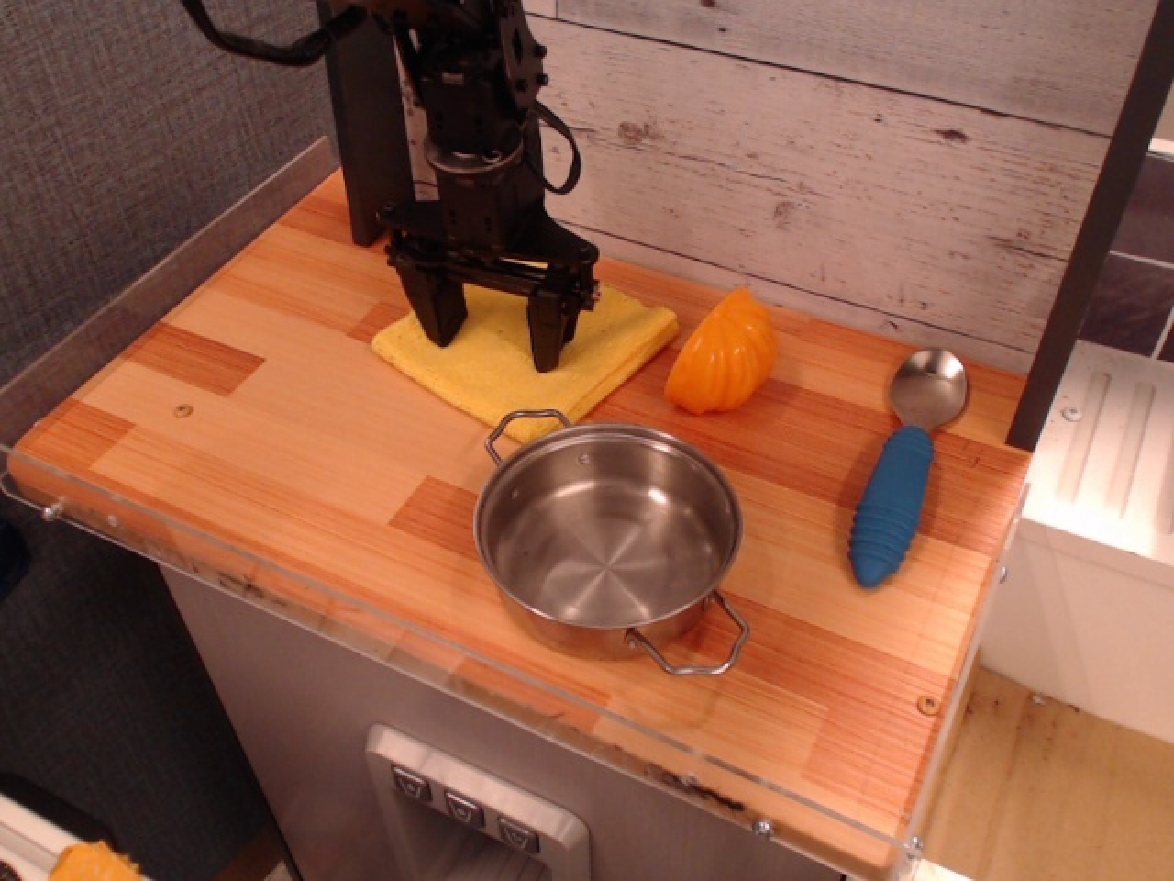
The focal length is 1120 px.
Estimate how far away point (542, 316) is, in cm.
48.6
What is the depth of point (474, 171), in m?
0.441
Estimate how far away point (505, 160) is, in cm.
44.4
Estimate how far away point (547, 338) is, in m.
0.495
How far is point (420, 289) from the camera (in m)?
0.504
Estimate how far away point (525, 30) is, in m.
0.428
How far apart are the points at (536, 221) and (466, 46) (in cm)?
8.2
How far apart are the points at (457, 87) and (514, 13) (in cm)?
3.5
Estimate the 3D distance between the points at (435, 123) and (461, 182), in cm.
2.7
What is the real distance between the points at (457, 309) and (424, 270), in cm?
4.4
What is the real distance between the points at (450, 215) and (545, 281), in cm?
4.9
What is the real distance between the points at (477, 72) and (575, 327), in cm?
13.4
